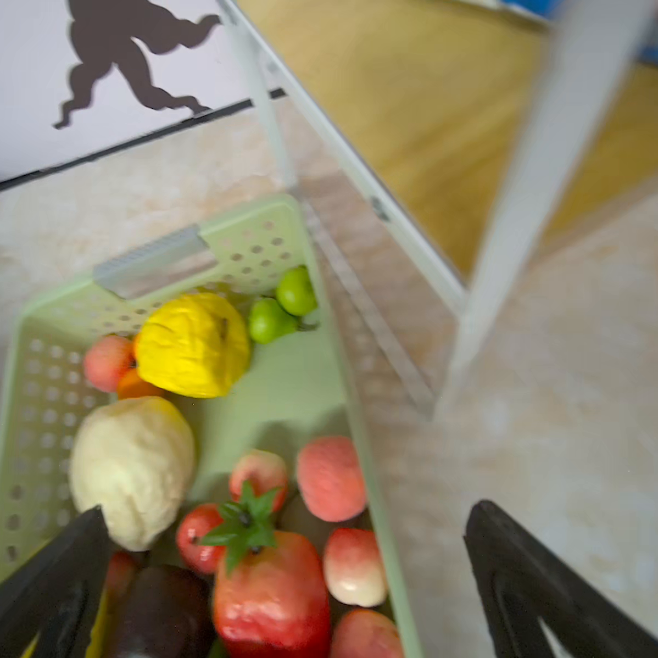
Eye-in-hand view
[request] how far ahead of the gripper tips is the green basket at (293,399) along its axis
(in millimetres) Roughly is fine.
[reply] about 138 millimetres
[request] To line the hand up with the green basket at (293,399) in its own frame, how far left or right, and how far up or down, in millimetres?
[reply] right: 6 millimetres, down: 75 millimetres
